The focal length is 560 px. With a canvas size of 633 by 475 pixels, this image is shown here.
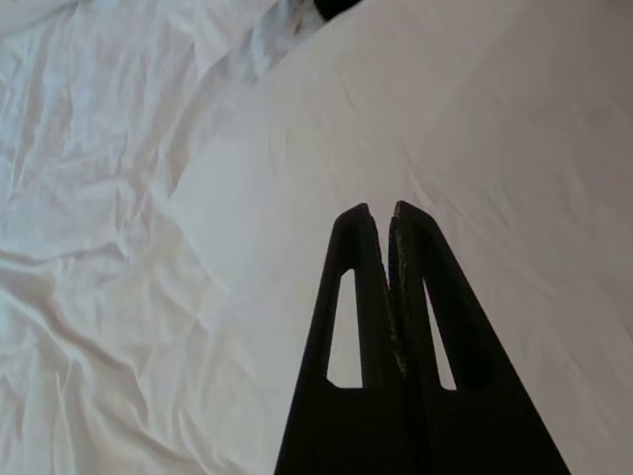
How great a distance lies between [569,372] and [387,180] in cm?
12.8

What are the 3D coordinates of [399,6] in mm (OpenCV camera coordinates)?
(50, -138, 335)

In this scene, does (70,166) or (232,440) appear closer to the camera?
(232,440)

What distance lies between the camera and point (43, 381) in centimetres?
63.3

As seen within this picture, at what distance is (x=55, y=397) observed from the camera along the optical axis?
615mm

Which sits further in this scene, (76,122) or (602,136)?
(76,122)

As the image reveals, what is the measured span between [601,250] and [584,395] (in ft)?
0.190

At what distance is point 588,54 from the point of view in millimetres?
256

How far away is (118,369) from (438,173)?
0.448 meters

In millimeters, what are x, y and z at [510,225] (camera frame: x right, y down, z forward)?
(84, -5, 239)

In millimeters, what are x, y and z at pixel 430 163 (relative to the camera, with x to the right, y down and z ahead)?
(56, -36, 271)

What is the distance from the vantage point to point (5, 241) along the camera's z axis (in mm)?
769

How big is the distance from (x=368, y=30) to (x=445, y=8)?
0.164 ft

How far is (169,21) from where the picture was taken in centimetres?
77.5

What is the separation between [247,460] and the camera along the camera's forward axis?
483mm

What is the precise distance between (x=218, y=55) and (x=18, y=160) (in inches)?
16.63

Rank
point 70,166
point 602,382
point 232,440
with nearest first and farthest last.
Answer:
1. point 602,382
2. point 232,440
3. point 70,166

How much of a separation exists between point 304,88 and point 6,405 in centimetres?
52.7

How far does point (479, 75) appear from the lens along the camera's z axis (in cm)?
27.7

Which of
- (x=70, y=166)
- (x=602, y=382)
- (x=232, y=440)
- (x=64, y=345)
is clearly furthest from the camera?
(x=70, y=166)

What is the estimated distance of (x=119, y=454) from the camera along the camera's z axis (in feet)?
1.795

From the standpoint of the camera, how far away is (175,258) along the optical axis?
0.612 meters

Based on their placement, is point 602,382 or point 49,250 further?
point 49,250
